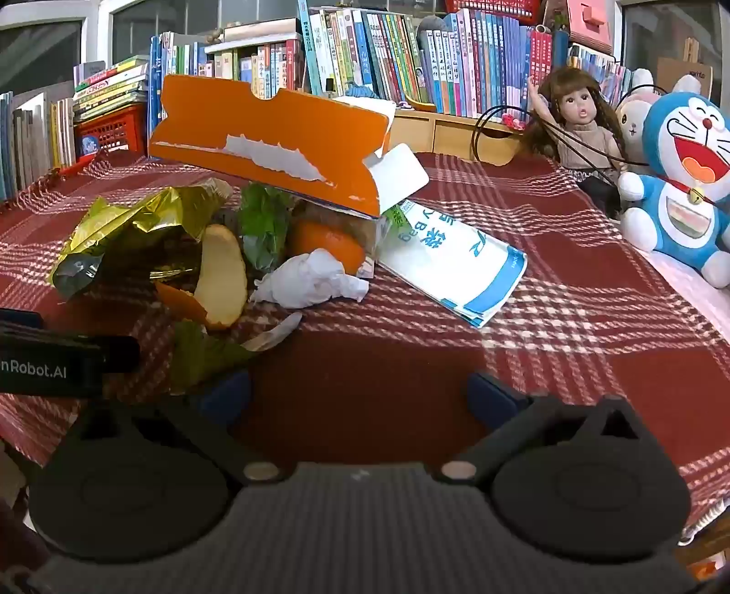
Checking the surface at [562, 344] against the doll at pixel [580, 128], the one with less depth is the surface at [562, 344].
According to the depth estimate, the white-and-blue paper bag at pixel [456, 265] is 21.6cm from the camera.
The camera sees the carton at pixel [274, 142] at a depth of 14.7cm.
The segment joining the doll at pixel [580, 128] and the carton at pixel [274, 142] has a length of 52.6cm.
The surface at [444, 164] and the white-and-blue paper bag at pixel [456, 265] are 36.7cm apart.
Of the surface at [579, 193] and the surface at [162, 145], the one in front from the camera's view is the surface at [162, 145].
